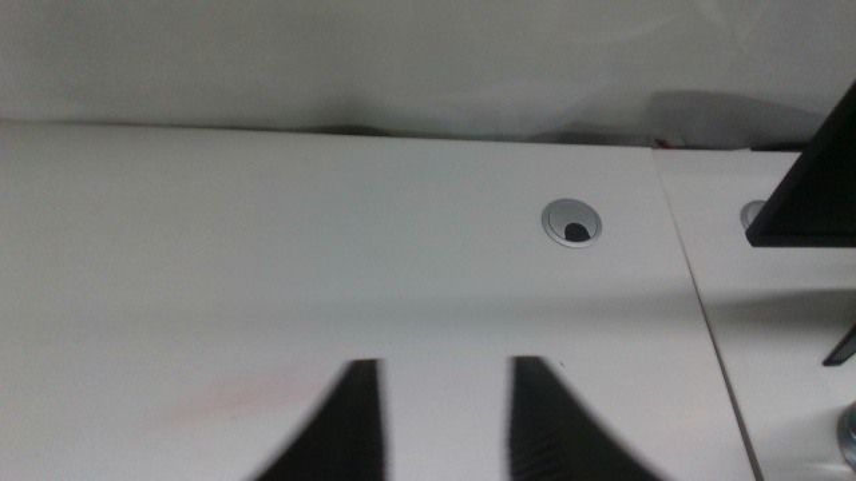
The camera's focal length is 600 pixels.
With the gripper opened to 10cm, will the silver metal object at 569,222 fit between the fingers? yep
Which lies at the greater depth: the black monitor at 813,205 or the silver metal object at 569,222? Looking at the black monitor at 813,205 and the silver metal object at 569,222, the one further back is the silver metal object.
